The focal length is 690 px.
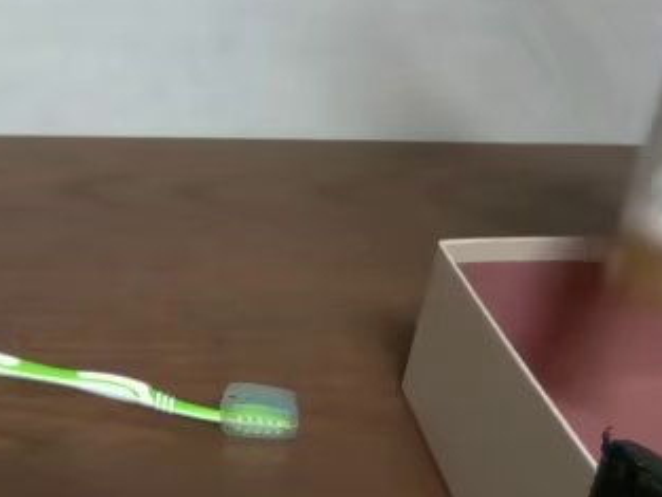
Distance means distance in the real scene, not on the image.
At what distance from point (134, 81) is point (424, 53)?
25.4 cm

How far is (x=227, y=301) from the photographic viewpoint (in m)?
0.412

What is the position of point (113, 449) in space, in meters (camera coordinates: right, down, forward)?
(-0.099, 0.091, 0.304)

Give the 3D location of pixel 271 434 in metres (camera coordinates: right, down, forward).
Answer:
(-0.028, 0.086, 0.319)

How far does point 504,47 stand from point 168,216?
1.132 feet

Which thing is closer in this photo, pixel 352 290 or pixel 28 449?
pixel 28 449

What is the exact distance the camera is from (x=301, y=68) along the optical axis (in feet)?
1.958

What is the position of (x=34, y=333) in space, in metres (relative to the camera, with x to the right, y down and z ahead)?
(-0.163, 0.047, 0.361)

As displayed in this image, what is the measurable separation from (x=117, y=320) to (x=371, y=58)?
0.345 meters

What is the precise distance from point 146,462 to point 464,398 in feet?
0.462

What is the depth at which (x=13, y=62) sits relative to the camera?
0.534 meters

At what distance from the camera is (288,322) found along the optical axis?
0.402 metres

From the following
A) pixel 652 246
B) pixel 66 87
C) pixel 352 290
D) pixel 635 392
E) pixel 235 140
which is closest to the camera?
pixel 652 246

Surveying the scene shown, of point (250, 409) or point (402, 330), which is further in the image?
point (402, 330)

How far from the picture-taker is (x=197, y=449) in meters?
0.313

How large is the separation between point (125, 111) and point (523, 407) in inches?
17.75

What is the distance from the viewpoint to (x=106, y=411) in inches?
12.69

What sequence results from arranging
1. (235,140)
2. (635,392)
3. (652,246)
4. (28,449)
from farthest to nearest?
(235,140) > (635,392) > (28,449) > (652,246)

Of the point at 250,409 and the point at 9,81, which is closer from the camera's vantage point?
the point at 250,409

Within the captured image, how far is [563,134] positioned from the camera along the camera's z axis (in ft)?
2.297

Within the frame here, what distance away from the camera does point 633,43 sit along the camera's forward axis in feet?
2.164

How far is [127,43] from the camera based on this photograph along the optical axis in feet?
1.802

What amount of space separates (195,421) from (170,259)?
0.143 m
